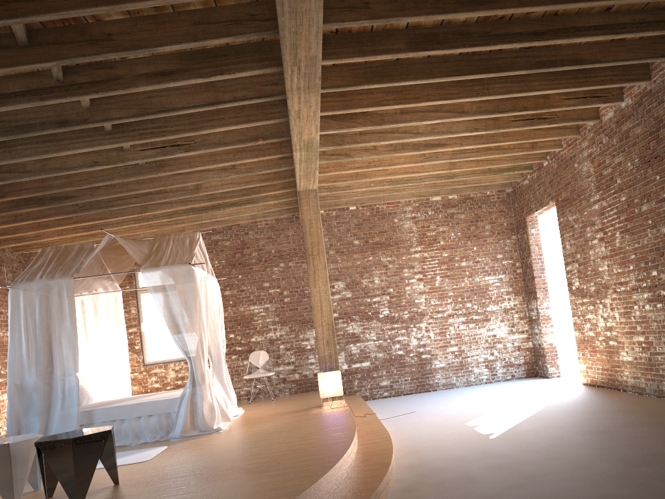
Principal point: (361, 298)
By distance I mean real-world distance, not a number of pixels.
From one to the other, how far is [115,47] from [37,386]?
4.39 metres

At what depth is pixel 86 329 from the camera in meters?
8.81

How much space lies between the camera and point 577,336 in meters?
9.16

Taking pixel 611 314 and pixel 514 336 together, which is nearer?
pixel 611 314

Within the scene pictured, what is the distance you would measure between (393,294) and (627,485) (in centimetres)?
719

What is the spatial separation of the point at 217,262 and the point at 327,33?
637 centimetres

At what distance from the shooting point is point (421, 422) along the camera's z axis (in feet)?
25.1

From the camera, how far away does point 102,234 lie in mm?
9927

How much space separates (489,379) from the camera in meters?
11.0

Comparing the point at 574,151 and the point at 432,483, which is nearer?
the point at 432,483

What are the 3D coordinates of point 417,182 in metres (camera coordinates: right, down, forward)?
(0.97, -2.00, 9.85)

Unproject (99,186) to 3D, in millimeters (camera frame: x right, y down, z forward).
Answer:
(-3508, -1503, 7673)

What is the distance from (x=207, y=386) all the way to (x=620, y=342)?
18.2 feet

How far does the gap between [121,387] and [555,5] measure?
25.1 feet

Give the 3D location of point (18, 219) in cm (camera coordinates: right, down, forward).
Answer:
(-487, -112, 813)

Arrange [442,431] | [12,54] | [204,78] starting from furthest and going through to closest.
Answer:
[442,431], [204,78], [12,54]

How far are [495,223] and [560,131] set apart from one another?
3.08 m

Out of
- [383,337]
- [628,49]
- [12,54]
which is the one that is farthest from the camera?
[383,337]

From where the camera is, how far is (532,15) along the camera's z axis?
516 cm

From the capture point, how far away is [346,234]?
10.9m

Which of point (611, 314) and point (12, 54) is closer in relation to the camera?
point (12, 54)

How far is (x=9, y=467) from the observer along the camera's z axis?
446 cm

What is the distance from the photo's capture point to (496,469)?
482 cm
